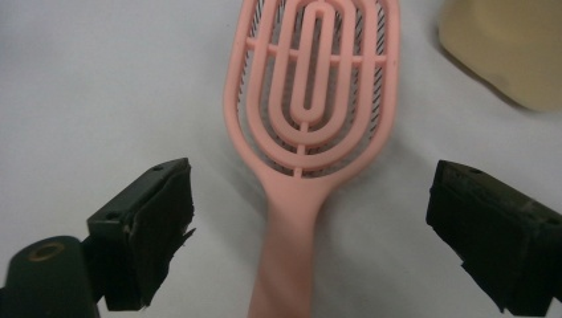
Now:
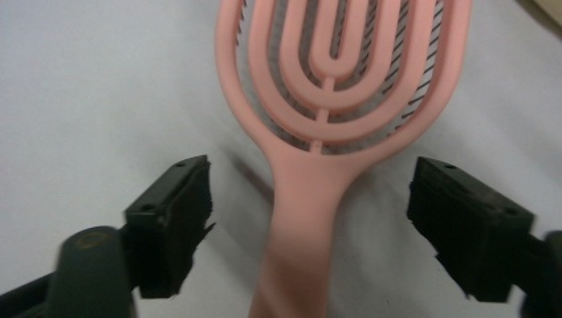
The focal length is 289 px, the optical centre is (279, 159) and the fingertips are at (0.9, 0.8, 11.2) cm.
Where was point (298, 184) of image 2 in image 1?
[285, 201]
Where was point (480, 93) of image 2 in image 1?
[429, 129]
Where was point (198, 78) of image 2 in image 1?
[210, 126]
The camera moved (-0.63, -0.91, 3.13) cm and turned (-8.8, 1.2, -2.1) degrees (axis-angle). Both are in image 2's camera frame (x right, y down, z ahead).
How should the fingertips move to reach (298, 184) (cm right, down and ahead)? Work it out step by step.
Same point in image 1: (285, 201)
Lens distortion: small
Without the rotation = (285, 201) rotated by (8.8, -1.2, 2.1) degrees = (278, 156)
Parallax in y = 156 - 184 = -28 px
Pixels from centre = 156 - 159 = -3 px
Depth = (focal length × move down - pixels from centre × move ahead) / parallax = (289 × (-0.91) - (-3) × 3.13) / (-28) = (-262.99 - (-9.39)) / (-28) = -253.6 / (-28) = 9.1 cm
Right of the camera = (x - centre x) × depth / focal length = (298 - 279) × 9.1 / 289 = 0.6 cm
Down from the camera = (y - centre y) × depth / focal length = (184 - 159) × 9.1 / 289 = 0.8 cm
Offset = (right, down, depth) - fingertips = (0.6, 0.8, 9.1) - (0.9, 0.8, 11.2) = (-0.3, 0.0, -2.1) cm
Between the fingers? yes
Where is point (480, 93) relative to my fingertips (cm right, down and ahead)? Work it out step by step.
Same point in image 1: (429, 129)
Lens distortion: small
Without the rotation = (429, 129) rotated by (8.8, -1.2, 2.1) degrees = (427, 89)
Parallax in x = 427 - 480 = -53 px
Pixels from centre = 427 - 279 = 148 px
Depth = (focal length × move right - pixels from centre × move ahead) / parallax = (289 × (-0.63) - 148 × 3.13) / (-53) = (-182.07 - 463.24) / (-53) = -645.31 / (-53) = 12.2 cm
Right of the camera = (x - centre x) × depth / focal length = (480 - 279) × 12.2 / 289 = 8.5 cm
Down from the camera = (y - centre y) × depth / focal length = (93 - 159) × 12.2 / 289 = -2.8 cm
Offset = (right, down, depth) - fingertips = (8.5, -2.8, 12.2) - (0.9, 0.8, 11.2) = (7.6, -3.6, 1.0) cm
Between the fingers? no
